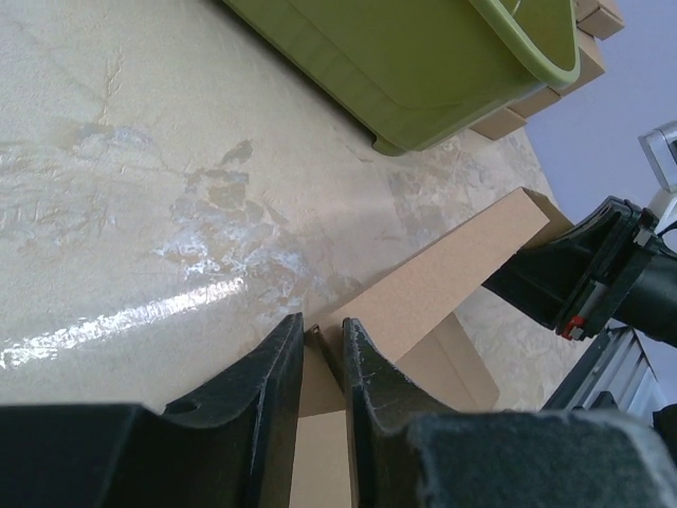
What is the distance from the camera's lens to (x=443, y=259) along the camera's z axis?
0.670ft

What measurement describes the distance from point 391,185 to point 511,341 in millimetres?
220

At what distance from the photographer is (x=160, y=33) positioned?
295mm

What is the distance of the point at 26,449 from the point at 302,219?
0.296m

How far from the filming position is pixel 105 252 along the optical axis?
229 millimetres

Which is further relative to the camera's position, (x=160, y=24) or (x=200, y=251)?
(x=160, y=24)

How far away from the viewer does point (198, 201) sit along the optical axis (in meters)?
0.273

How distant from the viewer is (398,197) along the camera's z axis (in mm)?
409

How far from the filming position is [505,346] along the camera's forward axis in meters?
0.445

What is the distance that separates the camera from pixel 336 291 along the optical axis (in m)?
0.324

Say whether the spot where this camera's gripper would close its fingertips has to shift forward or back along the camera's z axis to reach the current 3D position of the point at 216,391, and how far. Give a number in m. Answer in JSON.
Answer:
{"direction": "back", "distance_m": 0.067}

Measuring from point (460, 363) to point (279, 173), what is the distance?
0.235m

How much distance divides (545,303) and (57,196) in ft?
1.070

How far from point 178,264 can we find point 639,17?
69.8 cm

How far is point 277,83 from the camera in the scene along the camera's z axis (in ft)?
1.159

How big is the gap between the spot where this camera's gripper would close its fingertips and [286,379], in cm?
5.9

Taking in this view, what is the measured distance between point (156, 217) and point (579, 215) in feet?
2.186

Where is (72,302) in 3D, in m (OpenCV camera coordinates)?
(-0.141, 0.023, 0.212)

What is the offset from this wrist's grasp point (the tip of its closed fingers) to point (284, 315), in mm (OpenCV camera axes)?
(-34, 16, 139)

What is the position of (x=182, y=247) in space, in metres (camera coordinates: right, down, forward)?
(-0.102, -0.006, 0.258)

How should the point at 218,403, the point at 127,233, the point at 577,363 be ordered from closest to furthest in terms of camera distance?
1. the point at 218,403
2. the point at 127,233
3. the point at 577,363

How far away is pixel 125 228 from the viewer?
0.786 feet

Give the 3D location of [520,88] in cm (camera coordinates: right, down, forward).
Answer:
(13.1, -12.6, 30.5)

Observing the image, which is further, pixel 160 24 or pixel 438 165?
pixel 438 165

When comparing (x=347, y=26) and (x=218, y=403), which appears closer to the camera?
(x=218, y=403)

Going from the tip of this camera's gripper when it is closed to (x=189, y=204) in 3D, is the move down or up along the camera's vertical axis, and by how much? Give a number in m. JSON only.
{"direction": "up", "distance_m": 0.059}

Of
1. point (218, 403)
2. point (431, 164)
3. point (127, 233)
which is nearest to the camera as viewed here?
point (218, 403)
